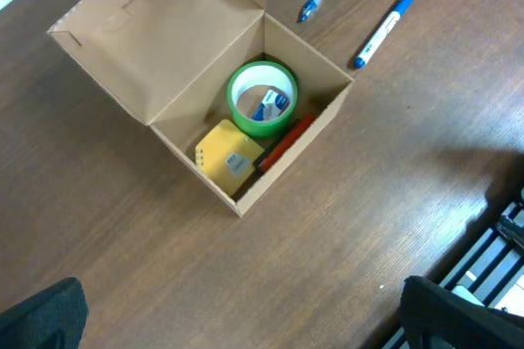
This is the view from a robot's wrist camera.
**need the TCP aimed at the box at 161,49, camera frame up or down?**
Up.

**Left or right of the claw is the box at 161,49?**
Left.

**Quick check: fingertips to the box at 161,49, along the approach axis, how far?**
Approx. 0.330 metres.

